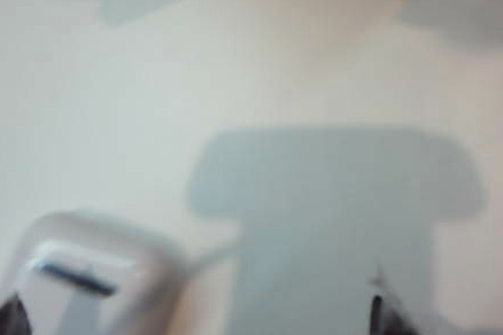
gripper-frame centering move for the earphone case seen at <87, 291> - Left 1.3 in, down 1.1 in
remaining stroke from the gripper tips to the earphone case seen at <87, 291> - 1.2 in
